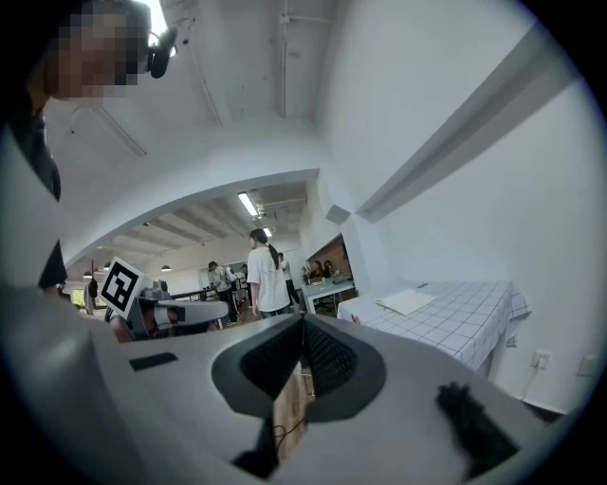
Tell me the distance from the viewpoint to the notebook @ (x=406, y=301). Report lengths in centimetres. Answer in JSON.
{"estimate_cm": 62.1}
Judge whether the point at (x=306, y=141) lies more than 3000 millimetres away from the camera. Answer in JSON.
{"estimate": false}
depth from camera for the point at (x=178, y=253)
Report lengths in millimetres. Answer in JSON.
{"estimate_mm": 5049}
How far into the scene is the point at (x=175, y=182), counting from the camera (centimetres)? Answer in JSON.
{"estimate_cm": 142.0}
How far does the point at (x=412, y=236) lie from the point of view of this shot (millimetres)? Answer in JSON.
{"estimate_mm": 899}
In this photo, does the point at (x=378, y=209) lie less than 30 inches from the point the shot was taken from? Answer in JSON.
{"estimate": false}
